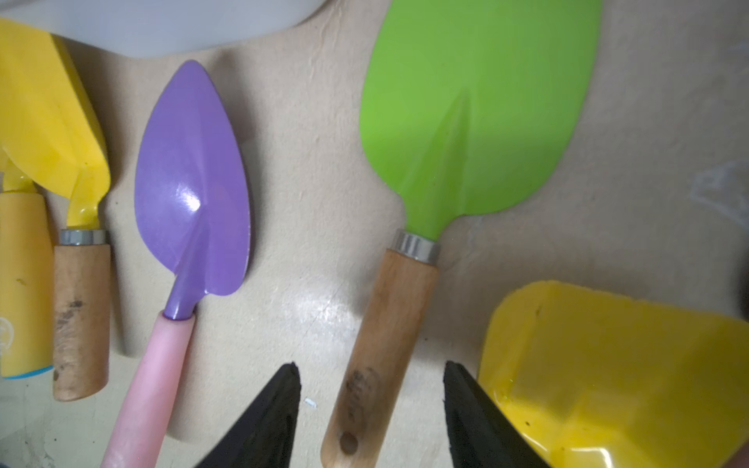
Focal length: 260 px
Horizontally, relative to the bright green shovel near (480, 72), is the purple shovel near (190, 182) left or right in the picture?
Answer: left
Assuming the purple shovel near (190, 182) stays put, should the bright green shovel near (480, 72) be carried down or up in the picture to reach it?
Answer: down
